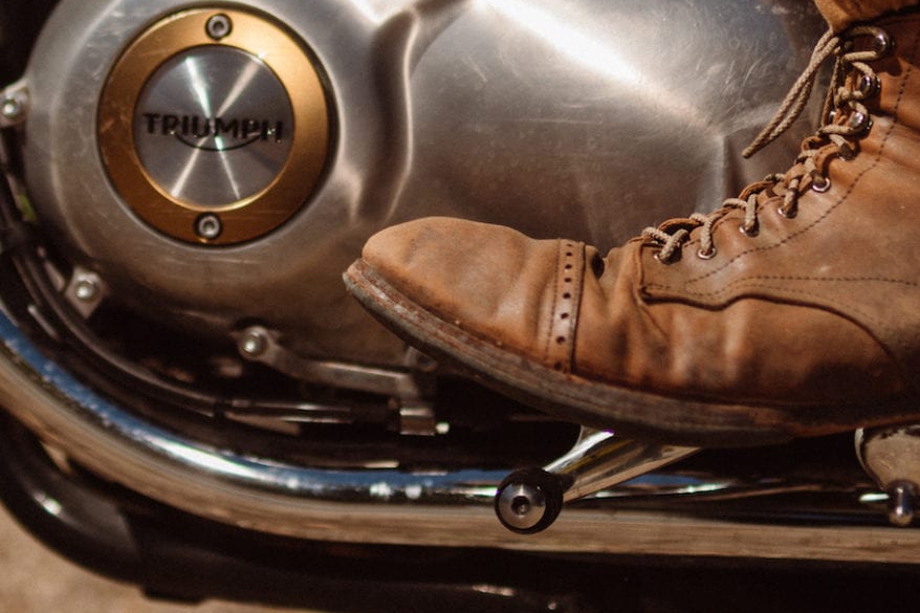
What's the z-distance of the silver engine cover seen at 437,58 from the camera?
1002 millimeters

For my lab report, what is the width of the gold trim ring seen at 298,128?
95 millimeters

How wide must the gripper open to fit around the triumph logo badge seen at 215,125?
92 millimeters

